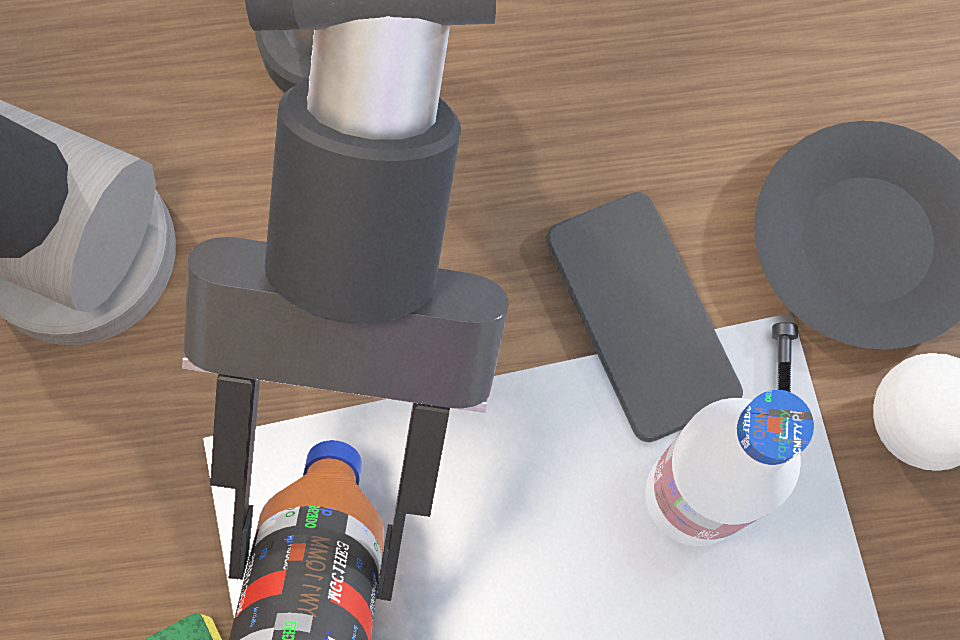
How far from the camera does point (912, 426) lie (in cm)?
78.7

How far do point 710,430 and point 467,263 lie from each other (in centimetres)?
24.3

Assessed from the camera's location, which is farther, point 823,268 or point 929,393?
point 823,268

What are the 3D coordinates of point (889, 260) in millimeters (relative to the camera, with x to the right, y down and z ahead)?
(248, -36, 864)

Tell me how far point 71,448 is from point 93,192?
7.11 inches

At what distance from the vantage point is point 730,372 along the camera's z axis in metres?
0.842

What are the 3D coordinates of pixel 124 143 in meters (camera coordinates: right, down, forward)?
(-0.221, -0.110, 0.887)

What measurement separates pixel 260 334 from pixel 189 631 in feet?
0.844

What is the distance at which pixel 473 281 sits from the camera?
607mm

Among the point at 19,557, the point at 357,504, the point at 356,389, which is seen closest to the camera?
the point at 356,389

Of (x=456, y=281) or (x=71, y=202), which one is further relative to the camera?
(x=71, y=202)

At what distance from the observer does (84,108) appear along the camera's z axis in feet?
2.928

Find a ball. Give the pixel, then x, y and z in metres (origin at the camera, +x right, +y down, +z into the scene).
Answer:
(921, 411), at (0.243, 0.050, 0.783)

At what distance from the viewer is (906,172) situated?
2.864 feet

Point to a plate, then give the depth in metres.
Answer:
(864, 234), 0.868 metres

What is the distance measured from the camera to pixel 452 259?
0.869 metres

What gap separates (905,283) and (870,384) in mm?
66

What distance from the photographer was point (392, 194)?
20.99 inches

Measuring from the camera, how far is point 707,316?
851 mm
